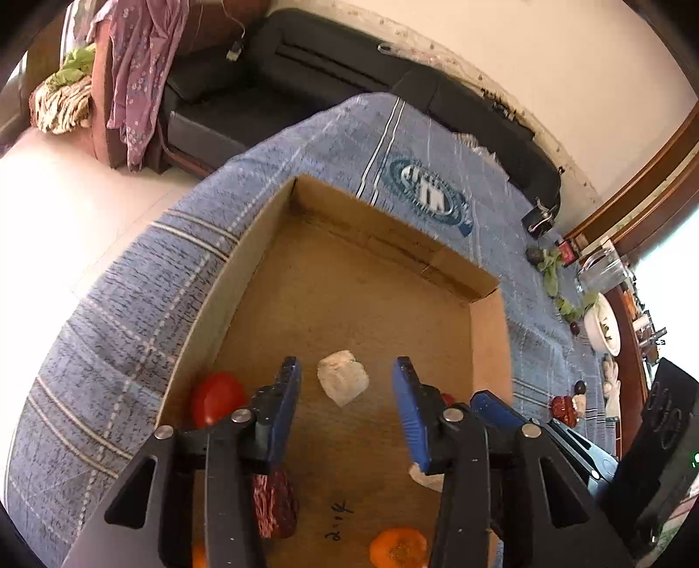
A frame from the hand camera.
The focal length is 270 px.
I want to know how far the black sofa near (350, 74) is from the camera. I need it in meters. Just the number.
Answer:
0.928
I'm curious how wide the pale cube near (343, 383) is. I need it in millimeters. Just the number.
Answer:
24
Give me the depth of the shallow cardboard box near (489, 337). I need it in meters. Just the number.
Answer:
0.210
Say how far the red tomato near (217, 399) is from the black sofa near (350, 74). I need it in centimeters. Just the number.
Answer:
133.4
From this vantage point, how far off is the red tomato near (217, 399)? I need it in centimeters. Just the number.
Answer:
10.0
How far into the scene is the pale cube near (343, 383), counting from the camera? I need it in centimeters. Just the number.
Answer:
12.9
